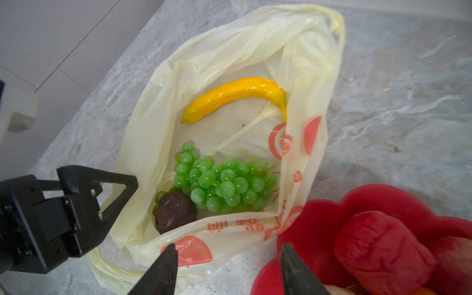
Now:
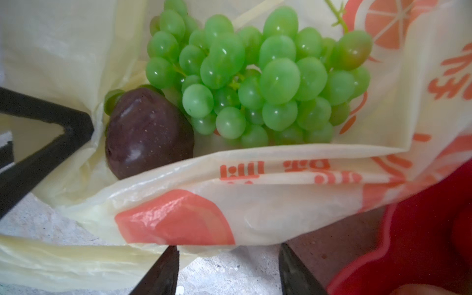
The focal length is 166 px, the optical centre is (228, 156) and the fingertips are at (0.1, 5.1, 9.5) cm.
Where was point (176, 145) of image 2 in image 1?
[187, 216]
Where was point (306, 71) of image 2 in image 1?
[239, 183]
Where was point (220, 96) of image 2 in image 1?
[208, 191]
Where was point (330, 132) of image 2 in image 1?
[261, 203]
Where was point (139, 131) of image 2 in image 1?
[172, 212]
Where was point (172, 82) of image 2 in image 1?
[186, 184]
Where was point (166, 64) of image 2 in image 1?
[183, 177]
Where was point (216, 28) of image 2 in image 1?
[204, 165]
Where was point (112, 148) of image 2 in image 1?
[159, 220]
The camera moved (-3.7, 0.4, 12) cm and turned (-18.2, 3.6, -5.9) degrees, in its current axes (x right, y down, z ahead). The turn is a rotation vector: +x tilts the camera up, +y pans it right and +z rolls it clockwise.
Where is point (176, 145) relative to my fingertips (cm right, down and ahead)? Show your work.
Match in image 1: (187, 216)
Lens distortion: small, but non-square pixels can throw off triangulation
Estimated depth: about 9.8 cm
Right of the camera = (x - centre x) * depth / focal length = (176 - 228) * 9.8 / 166 = -3.1 cm
Down from the camera = (y - centre y) * depth / focal length = (145 - 156) * 9.8 / 166 = -0.6 cm
From the fingertips = (right, down, depth) - fingertips = (-3.1, -0.6, 9.8) - (0.1, 5.1, 9.5) = (-3.2, -5.7, 0.3) cm
Would closing now pinch that exact spot? no
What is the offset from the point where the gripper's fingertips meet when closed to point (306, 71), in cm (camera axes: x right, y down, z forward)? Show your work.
Match in image 1: (239, 183)
Lens distortion: small
Without the rotation = (239, 183) rotated by (18.2, -3.6, 5.9) degrees = (228, 130)
Shift in x = 228 - 306 = -78 px
Pixels from centre = 228 - 228 = 0 px
Depth = (focal length * move right - pixels from centre * move ahead) / shift = (166 * (-3.7) - 0 * 12) / (-78) = (-614.2 - 0) / (-78) = -614.2 / (-78) = 7.9 cm
Right of the camera: about 3.7 cm
Down from the camera: about -3.8 cm
From the fingertips = (right, down, depth) - fingertips = (3.7, -3.8, 7.9) - (0.1, 5.1, 9.5) = (3.6, -8.9, -1.6) cm
Would closing now pinch that exact spot? no
